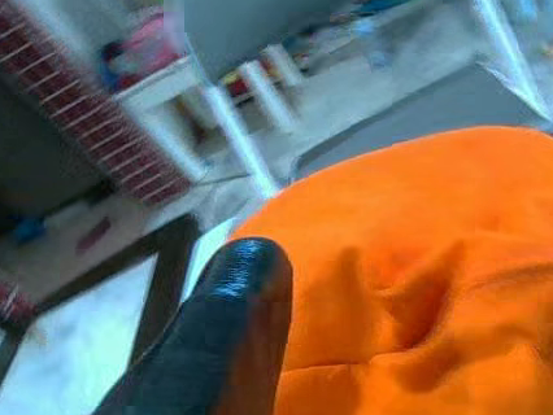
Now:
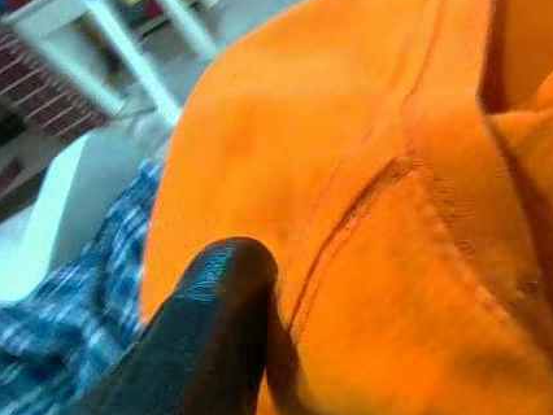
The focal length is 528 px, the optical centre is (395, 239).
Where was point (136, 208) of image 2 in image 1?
hidden
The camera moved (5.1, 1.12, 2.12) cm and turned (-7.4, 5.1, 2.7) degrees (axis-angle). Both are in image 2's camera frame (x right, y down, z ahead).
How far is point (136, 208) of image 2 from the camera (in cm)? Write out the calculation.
Match in image 1: hidden, so can't triangulate
Depth by eye ≈ 28.8 cm
